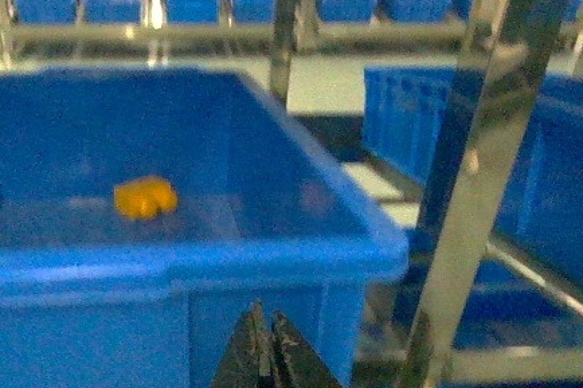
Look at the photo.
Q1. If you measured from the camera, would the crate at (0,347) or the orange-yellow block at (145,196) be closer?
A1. That would be the crate.

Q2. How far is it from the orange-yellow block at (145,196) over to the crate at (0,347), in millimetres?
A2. About 420 millimetres.

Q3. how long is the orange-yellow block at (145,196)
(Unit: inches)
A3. close to 2.9 inches

